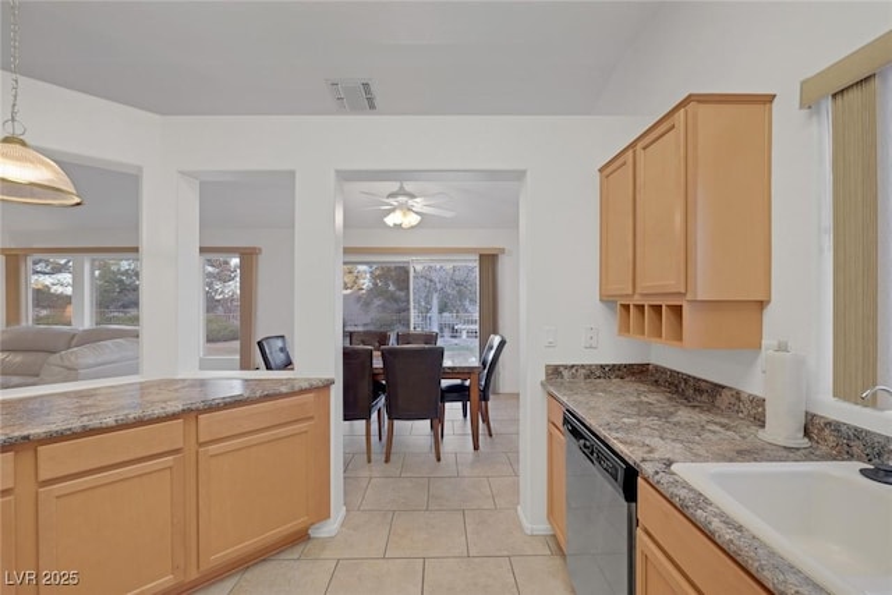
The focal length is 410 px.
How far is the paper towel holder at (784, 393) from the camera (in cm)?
129.0
